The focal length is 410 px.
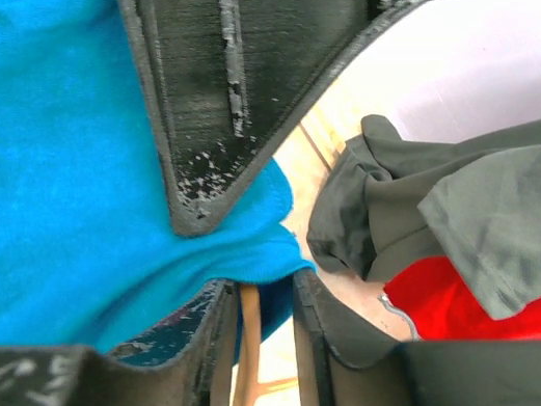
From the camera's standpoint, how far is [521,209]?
242 mm

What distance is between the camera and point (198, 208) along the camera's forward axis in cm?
12.1

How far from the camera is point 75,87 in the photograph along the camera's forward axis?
0.404 feet

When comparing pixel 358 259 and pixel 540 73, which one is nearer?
pixel 358 259

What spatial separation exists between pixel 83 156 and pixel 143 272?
40 millimetres

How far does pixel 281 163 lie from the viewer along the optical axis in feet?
1.819

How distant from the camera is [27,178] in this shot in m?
0.121

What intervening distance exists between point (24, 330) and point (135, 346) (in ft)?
0.213

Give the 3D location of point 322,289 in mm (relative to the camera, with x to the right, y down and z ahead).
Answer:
(15, 24, 114)

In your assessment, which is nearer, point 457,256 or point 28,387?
point 28,387

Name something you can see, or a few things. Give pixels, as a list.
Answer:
- orange hanger (249, 360)

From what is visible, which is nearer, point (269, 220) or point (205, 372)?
point (205, 372)

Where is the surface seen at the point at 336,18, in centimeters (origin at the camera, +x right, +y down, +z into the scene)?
(1.7, -4.6, 10.2)

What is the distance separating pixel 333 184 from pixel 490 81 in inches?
13.62

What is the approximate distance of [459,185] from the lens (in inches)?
11.02

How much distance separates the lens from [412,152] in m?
0.653

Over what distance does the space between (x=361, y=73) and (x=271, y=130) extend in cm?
71.4

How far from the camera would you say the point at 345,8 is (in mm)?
101
